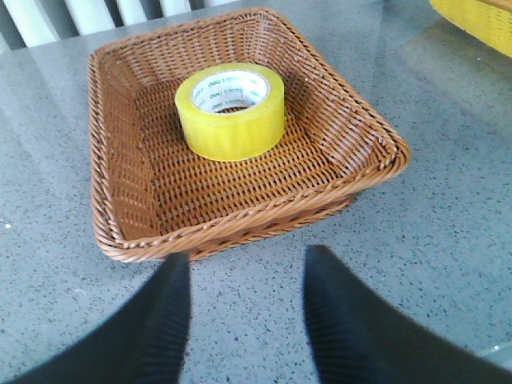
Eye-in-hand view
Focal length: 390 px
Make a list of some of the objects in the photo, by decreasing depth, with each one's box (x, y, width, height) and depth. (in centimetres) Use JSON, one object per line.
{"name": "yellow tape roll", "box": [175, 63, 110, 98], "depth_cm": 46.0}
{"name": "brown wicker basket", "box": [89, 8, 320, 254], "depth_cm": 36.6}

